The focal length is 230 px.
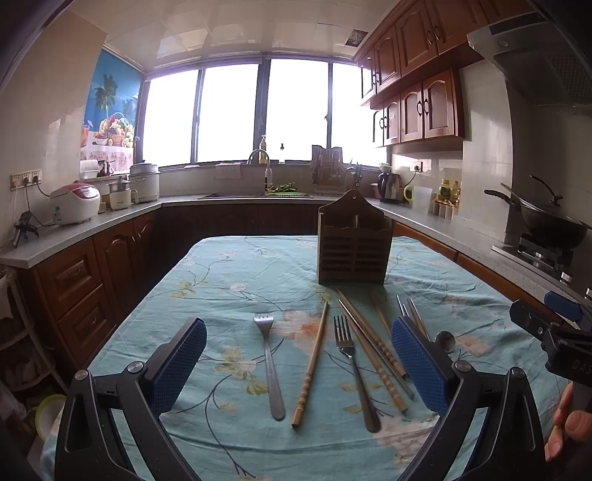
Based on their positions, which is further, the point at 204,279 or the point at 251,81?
the point at 251,81

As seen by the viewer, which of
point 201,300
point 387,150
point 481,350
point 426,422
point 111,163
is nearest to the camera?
point 426,422

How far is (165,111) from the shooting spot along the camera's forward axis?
1.794 metres

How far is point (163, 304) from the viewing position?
0.372m

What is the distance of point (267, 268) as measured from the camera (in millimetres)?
553

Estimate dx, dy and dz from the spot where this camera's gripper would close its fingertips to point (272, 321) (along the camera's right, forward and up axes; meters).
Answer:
(-0.040, 0.212, -0.069)

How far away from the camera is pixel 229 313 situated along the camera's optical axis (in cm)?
37.2

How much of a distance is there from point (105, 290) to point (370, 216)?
1224mm

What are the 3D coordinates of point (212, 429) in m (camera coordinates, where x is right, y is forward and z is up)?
(-0.083, 0.160, -0.168)

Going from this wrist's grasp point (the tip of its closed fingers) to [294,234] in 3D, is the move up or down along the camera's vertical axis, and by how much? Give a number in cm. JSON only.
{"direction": "up", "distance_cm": 17.5}

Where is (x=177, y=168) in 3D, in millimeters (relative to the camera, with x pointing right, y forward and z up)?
(-1226, 1960, 862)

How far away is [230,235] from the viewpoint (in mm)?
1587

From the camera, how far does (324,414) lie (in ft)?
0.646

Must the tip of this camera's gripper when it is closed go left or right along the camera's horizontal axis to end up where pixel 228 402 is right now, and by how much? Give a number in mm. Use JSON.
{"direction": "left", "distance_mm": 75}

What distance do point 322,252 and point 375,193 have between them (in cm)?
175.7

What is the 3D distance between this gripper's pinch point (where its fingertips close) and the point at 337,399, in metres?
0.162

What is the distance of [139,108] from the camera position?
66.28 inches

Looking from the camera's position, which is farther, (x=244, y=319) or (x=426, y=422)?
(x=244, y=319)

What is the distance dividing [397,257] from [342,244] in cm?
28.4

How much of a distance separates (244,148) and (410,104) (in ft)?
5.051

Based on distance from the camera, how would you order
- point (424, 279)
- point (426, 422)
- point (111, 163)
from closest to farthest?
1. point (426, 422)
2. point (424, 279)
3. point (111, 163)

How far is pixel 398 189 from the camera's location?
1704mm

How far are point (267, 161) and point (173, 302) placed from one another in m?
1.779

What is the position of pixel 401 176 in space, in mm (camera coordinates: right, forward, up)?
(1010, 2010, 767)

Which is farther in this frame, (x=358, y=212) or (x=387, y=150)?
(x=387, y=150)

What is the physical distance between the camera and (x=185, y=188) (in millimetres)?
1995

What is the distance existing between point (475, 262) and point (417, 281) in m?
0.306
